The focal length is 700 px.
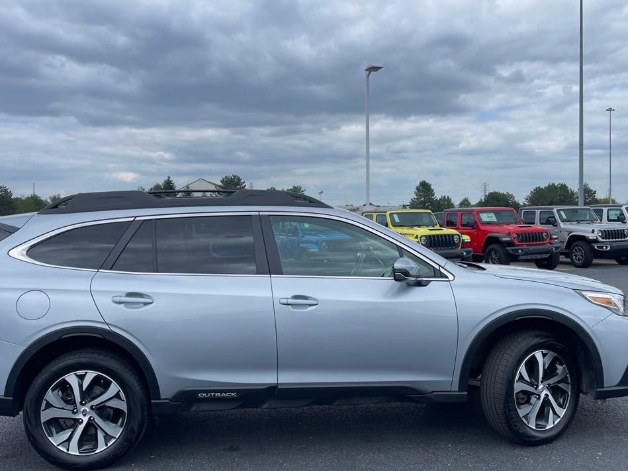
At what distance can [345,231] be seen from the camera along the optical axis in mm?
4925

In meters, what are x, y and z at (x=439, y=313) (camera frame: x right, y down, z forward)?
(0.83, 0.51, 4.63)

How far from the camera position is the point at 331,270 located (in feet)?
15.6

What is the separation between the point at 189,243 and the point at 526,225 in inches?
642

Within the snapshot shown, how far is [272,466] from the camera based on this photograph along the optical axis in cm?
456

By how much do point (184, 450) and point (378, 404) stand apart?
1824mm

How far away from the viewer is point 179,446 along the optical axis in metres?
5.00

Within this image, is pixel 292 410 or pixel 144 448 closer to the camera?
pixel 144 448

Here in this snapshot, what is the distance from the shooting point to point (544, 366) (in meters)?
4.79

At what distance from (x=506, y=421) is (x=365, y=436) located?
1.04 m

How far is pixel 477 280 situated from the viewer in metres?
4.81

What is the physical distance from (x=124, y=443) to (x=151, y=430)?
90cm

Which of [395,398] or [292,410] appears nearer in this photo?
[395,398]

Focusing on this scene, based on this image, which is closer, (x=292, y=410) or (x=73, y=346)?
(x=73, y=346)

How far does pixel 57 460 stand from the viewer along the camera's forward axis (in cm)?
447

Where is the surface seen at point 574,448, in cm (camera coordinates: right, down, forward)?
(176, 145, 476)

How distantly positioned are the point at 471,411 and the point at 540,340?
1.25m

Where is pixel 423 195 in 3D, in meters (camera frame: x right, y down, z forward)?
(12.27, -4.47, 78.16)

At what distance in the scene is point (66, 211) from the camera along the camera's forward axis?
16.2ft

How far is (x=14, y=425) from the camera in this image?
18.6 ft

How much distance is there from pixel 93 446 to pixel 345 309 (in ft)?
6.10
